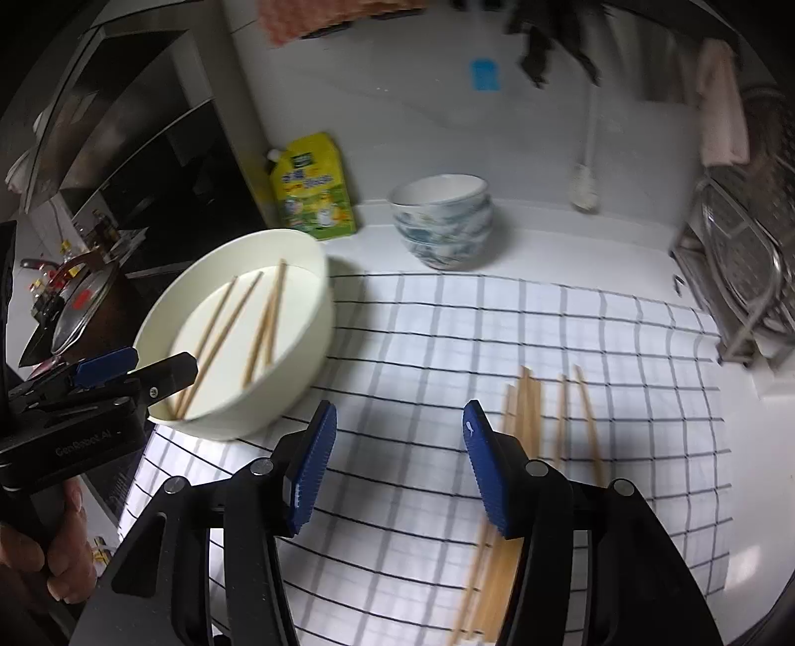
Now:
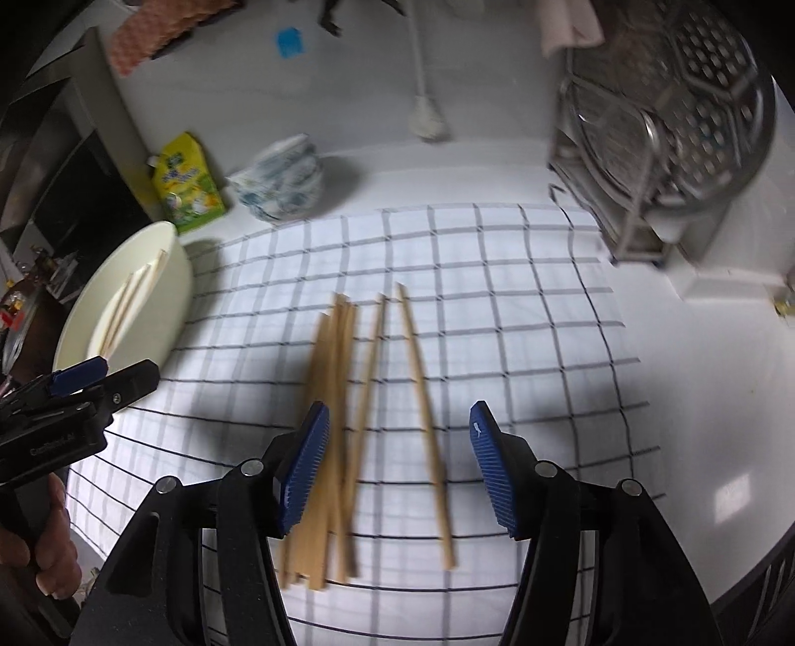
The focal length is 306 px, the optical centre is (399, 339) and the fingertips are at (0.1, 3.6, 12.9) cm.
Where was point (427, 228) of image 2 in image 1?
[597, 313]
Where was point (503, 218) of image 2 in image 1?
[655, 315]
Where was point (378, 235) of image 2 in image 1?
[555, 311]
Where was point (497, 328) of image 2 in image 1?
[649, 418]
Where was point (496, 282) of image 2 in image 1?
[647, 376]
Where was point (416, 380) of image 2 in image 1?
[593, 462]
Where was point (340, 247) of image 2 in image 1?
[516, 313]
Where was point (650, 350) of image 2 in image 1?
[738, 443]
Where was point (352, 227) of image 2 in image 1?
[529, 295]
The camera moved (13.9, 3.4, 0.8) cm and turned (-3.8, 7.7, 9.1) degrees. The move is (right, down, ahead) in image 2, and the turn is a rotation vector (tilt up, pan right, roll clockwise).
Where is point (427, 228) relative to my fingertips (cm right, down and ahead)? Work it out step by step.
Same point in image 1: (597, 313)
Lens distortion: too large to triangulate
Estimated depth ≈ 29.5 cm
Right of the camera ≈ 2.8 cm
Down from the camera ≈ -11.2 cm
Offset = (right, down, depth) - fingertips = (2.8, -11.2, 29.5) - (0.1, 3.6, 12.9) = (2.7, -14.8, 16.6) cm
Between the fingers? no
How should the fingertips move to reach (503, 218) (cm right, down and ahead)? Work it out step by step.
Same point in image 1: (655, 315)
Lens distortion: too large to triangulate
Estimated depth ≈ 27.3 cm
Right of the camera ≈ 10.3 cm
Down from the camera ≈ -11.9 cm
Offset = (right, down, depth) - fingertips = (10.3, -11.9, 27.3) - (0.1, 3.6, 12.9) = (10.2, -15.5, 14.4) cm
Between the fingers? no
